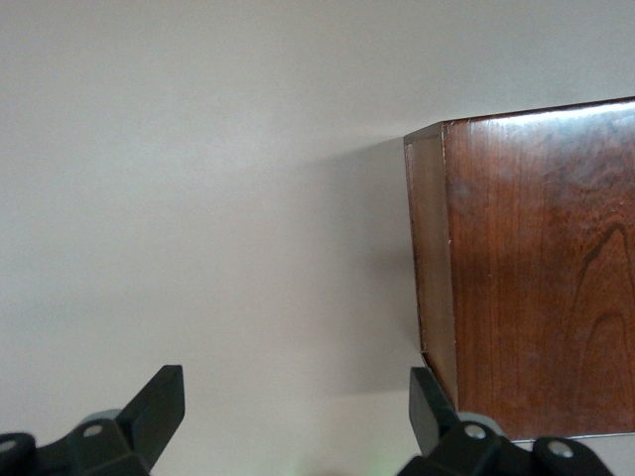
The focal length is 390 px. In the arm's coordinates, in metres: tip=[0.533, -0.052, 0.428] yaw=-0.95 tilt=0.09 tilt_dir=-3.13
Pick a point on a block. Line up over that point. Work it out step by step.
Block: pixel (521, 197)
Going straight down, the gripper lands at: (328, 236)
Error right in the image ~ 0.190 m
Error up in the image ~ 0.067 m
Image right, in the arm's axes = (cos(yaw), sin(yaw)) = (cos(-0.95), sin(-0.95)) = (0.582, -0.813)
Image up, in the arm's axes = (-sin(yaw), cos(yaw)) = (0.813, 0.582)
Move = error right * image right + error up * image up = 0.190 * (0.582, -0.813) + 0.067 * (0.813, 0.582) = (0.165, -0.115) m
Goal = tip + move = (0.533, -0.052) + (0.165, -0.115) = (0.698, -0.167) m
Distance to move = sqrt(0.165**2 + (-0.115)**2) = 0.201 m
Lined up to begin with (within 0.02 m)? 0.201 >= 0.02, so no
